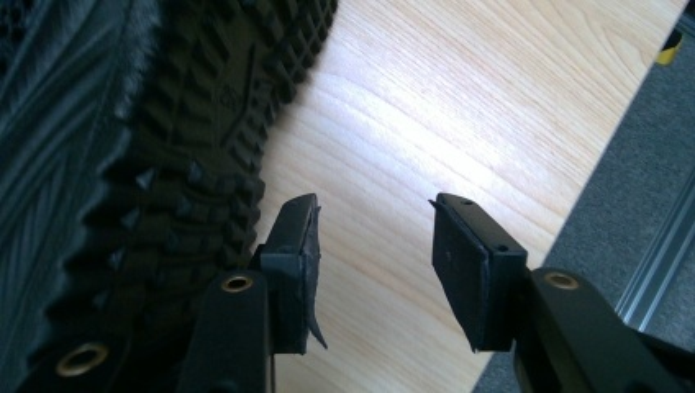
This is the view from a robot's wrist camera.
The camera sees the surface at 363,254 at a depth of 0.162 meters.
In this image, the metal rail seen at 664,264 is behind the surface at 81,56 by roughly 0.764 meters.
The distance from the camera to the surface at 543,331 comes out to 0.062 meters.
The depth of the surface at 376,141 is 0.169 meters.
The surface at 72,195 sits 0.071 meters from the camera.
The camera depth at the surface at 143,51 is 0.077 meters.
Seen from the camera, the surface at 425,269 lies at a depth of 0.163 meters.
